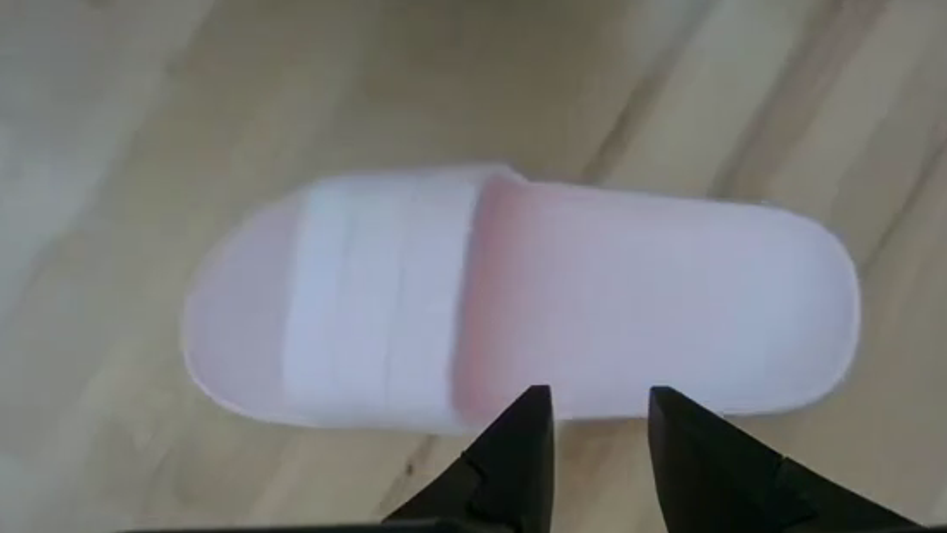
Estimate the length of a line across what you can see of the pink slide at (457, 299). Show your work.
Physical span ≈ 26.8 cm
Endpoints: (188, 299), (858, 299)
Span in the image = 858 − 188 = 670 px
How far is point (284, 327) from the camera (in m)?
0.20
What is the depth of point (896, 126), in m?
0.25
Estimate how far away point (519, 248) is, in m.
0.22
